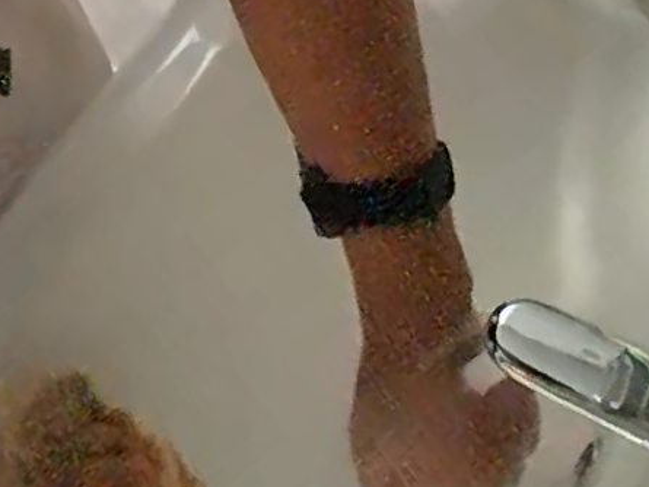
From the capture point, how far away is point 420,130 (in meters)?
0.378

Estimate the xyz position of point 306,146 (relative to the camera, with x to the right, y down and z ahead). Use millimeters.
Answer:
(-8, -46, 390)

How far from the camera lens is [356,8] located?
35.9 centimetres

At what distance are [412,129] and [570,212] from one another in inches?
9.84

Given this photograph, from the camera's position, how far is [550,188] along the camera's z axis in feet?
1.944

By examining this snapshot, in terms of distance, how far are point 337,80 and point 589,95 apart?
25.2cm

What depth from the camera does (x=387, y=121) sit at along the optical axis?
378 mm

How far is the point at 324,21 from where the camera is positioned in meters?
0.364

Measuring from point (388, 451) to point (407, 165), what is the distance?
0.158m

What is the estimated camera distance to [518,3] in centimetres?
55.8

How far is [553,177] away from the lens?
589 mm

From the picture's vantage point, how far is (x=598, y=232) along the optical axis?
0.579 metres

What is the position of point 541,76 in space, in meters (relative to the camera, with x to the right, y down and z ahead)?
(0.150, -0.116, 0.571)

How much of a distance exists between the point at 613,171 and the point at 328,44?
0.277 metres

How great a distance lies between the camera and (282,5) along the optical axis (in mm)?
363

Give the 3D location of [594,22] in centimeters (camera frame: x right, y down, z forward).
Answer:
(17.5, -14.4, 53.4)

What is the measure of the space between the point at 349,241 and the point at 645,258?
0.256 meters

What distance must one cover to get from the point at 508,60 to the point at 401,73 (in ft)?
0.770
